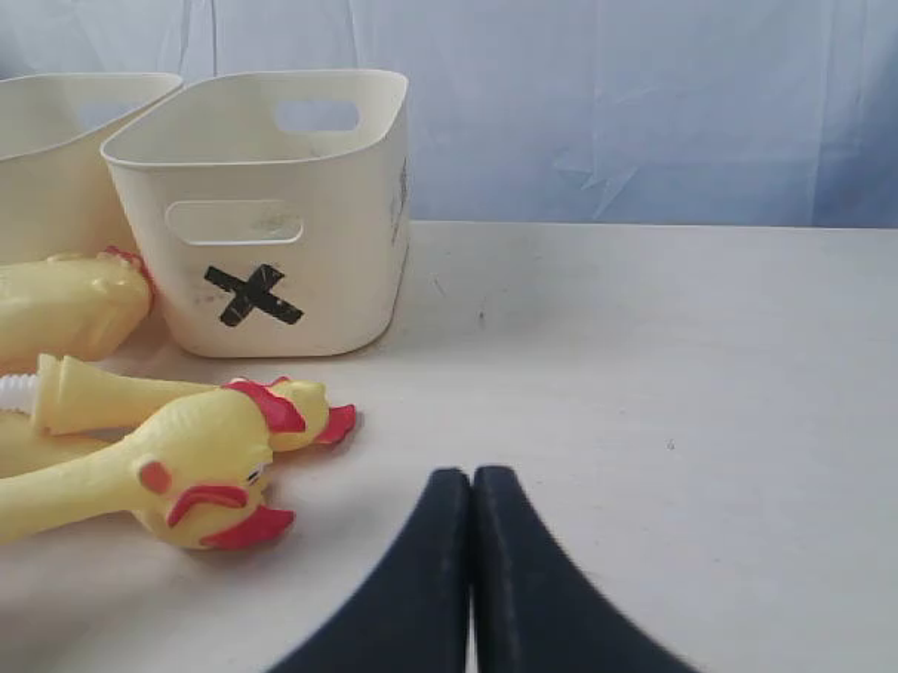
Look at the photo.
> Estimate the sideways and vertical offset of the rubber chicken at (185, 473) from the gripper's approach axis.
left by 12.6 cm, down by 10.2 cm
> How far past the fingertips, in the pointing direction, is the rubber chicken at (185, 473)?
approximately 18.3 cm
